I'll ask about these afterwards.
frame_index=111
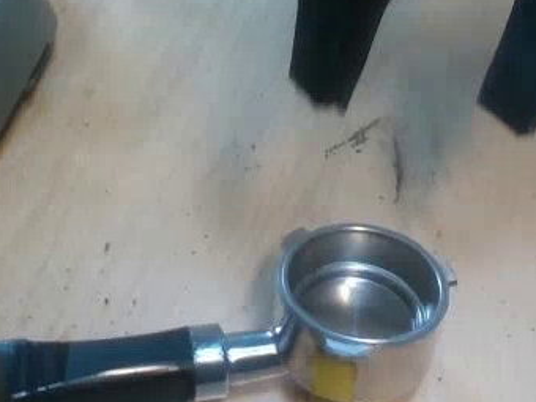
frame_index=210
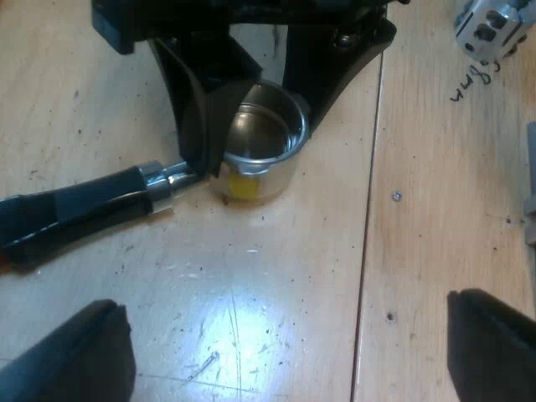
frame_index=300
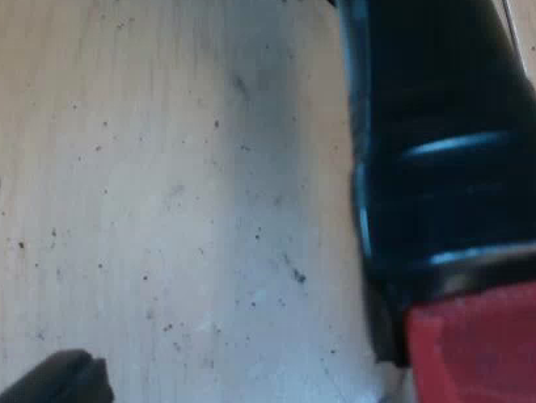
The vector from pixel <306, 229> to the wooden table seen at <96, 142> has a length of 7.8 cm.
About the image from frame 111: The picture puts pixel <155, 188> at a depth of 39.7 cm.
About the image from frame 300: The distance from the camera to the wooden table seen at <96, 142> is 27.1 cm.
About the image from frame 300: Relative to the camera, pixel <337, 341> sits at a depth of 23.1 cm.
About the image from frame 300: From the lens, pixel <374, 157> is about 9.6 cm away.
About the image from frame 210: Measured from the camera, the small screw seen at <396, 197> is 29.7 cm away.
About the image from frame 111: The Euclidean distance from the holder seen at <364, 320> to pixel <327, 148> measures 9.9 cm.
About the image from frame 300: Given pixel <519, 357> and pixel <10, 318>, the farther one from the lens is pixel <10, 318>.
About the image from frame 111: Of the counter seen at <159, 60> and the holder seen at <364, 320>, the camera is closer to the holder.
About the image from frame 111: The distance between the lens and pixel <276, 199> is 39.6 cm.
